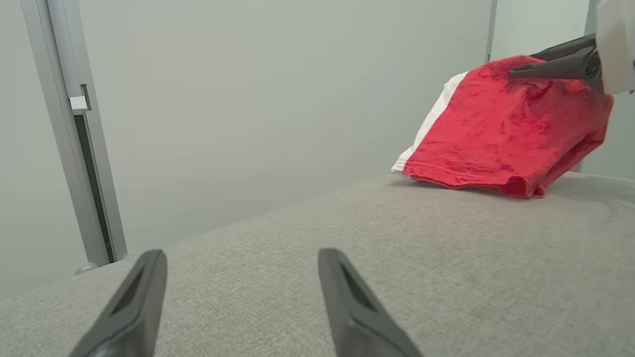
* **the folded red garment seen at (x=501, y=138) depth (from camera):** 46 cm.
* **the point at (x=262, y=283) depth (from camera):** 25 cm.
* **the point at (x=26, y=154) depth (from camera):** 46 cm.
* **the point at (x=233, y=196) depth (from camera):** 69 cm.
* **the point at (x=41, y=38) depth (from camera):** 46 cm.
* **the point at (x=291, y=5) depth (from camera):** 71 cm.
